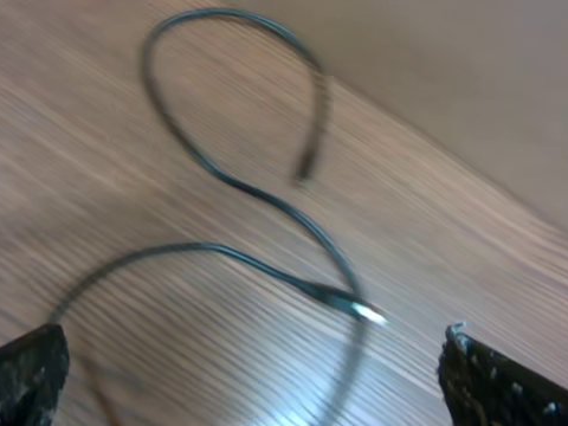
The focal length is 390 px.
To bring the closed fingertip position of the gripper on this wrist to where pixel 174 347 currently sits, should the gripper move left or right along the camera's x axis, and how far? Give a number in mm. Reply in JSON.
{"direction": "left", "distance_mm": 56}

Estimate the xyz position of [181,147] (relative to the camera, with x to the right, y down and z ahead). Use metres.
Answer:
(-0.070, -0.044, 0.256)

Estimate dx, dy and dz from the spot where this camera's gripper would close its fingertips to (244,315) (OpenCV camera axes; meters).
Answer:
(-0.017, 0.028, 0.136)

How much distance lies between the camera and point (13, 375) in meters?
0.072

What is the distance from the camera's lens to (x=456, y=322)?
0.263m

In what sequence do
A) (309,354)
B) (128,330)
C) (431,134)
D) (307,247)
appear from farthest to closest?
(431,134), (307,247), (309,354), (128,330)

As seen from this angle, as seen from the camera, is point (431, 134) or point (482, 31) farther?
point (431, 134)

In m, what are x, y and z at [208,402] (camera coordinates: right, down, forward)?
(-0.042, 0.106, 0.212)

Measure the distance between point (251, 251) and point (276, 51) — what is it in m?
0.162

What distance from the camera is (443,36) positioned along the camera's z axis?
0.243 m

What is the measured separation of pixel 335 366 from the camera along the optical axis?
0.770 feet

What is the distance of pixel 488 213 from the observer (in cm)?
29.9

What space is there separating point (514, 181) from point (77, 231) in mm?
310

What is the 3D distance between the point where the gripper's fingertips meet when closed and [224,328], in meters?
0.139

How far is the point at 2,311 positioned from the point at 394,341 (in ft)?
0.759

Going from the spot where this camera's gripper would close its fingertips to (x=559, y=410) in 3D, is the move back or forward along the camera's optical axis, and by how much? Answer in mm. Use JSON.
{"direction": "back", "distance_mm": 31}

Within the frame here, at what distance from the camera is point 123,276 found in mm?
221

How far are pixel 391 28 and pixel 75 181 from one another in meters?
0.226

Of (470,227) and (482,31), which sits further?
(470,227)

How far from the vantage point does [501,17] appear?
0.720 feet

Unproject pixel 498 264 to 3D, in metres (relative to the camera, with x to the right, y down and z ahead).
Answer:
(0.154, 0.037, 0.286)

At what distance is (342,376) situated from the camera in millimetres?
234

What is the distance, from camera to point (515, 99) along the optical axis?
0.251 m

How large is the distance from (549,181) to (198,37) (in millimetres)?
278

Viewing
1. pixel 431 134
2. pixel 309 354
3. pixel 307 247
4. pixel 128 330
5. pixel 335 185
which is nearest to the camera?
pixel 128 330

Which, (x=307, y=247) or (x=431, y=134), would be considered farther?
(x=431, y=134)

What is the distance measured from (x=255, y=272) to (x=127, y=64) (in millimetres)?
173
